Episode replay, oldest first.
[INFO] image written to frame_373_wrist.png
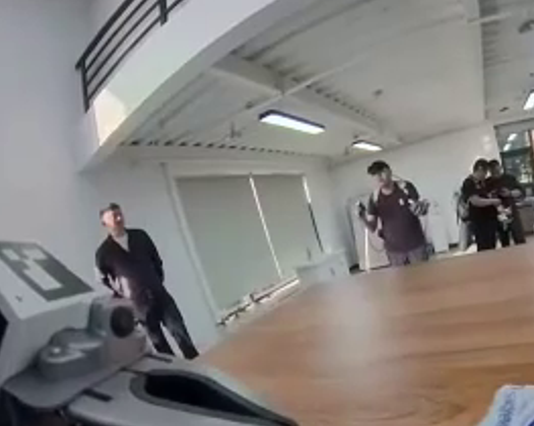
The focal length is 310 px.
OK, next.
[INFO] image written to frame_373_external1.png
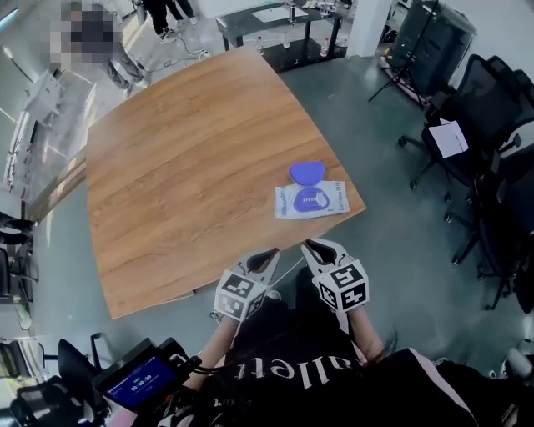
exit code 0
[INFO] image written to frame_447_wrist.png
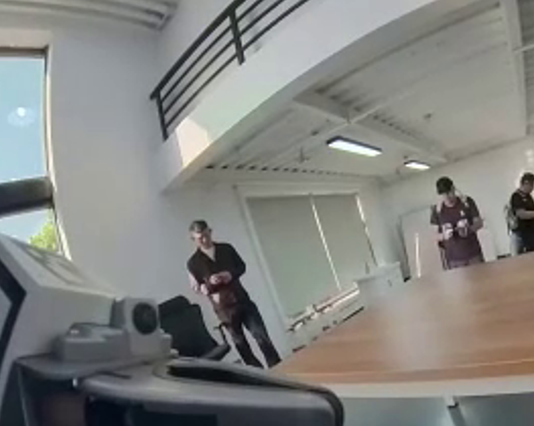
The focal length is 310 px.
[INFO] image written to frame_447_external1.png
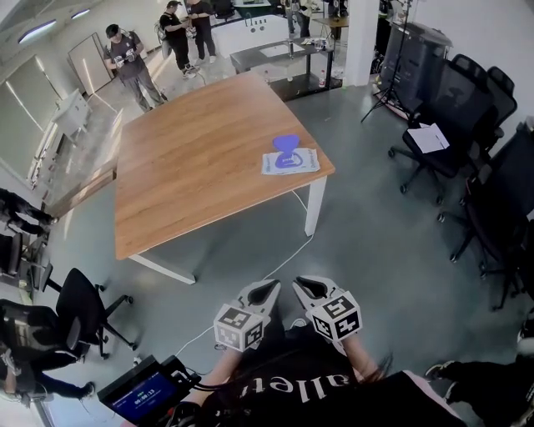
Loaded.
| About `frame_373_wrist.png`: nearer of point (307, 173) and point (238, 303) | Point (238, 303) |
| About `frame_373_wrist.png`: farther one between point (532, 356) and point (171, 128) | Point (171, 128) |
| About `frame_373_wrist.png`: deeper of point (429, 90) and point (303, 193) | Point (303, 193) |
